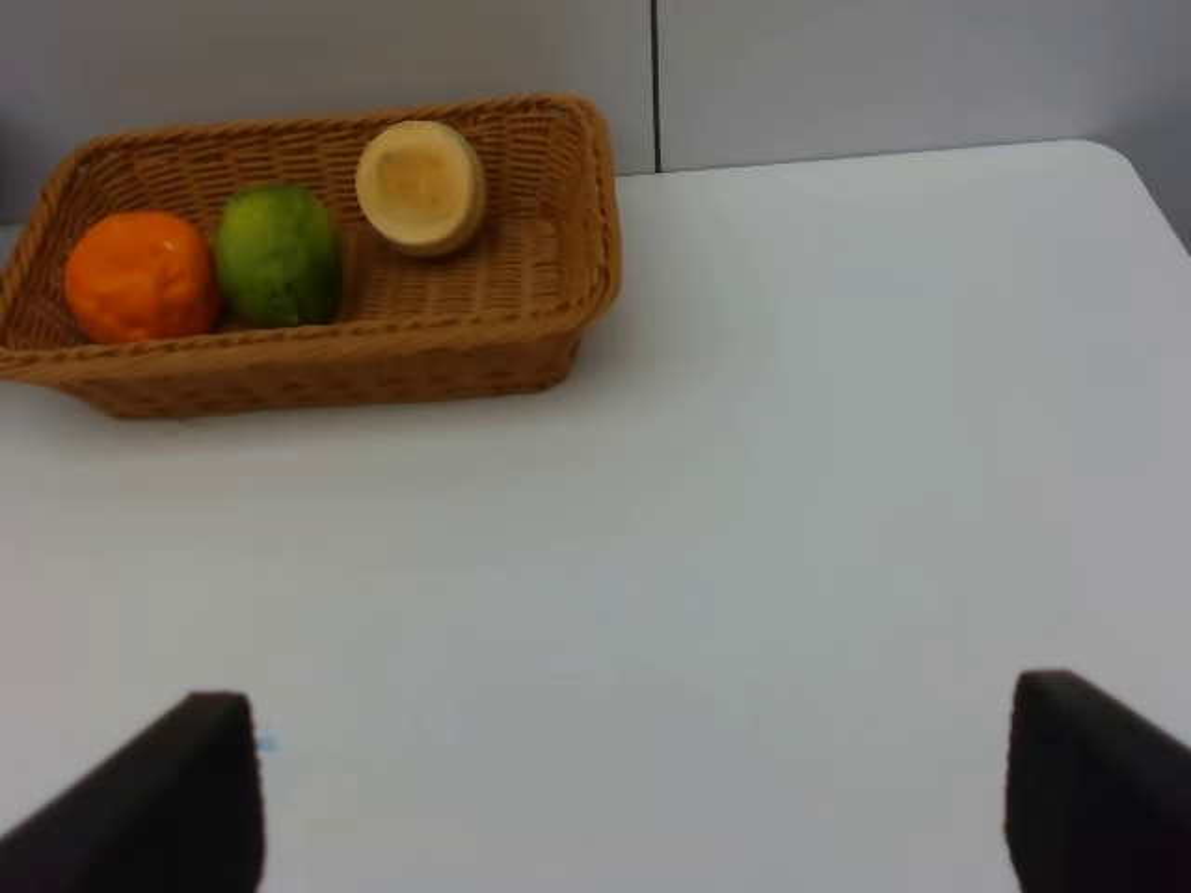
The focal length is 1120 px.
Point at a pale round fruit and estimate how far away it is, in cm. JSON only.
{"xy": [423, 183], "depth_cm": 57.0}
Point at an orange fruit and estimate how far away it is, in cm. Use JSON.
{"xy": [140, 278], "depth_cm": 51.9}
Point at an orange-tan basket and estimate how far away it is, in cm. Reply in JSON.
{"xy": [468, 343], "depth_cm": 48.4}
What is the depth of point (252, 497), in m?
0.516
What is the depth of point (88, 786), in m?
0.096
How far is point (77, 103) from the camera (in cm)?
62.0
